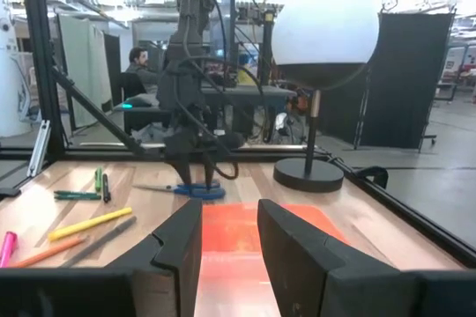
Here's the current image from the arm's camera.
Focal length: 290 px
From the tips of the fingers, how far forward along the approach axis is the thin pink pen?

230 millimeters.

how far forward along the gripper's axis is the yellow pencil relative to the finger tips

264 millimeters.

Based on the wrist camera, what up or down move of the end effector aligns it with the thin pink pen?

188 millimeters down.

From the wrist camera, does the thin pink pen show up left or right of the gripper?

Left.

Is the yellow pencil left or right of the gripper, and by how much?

221 millimeters left.

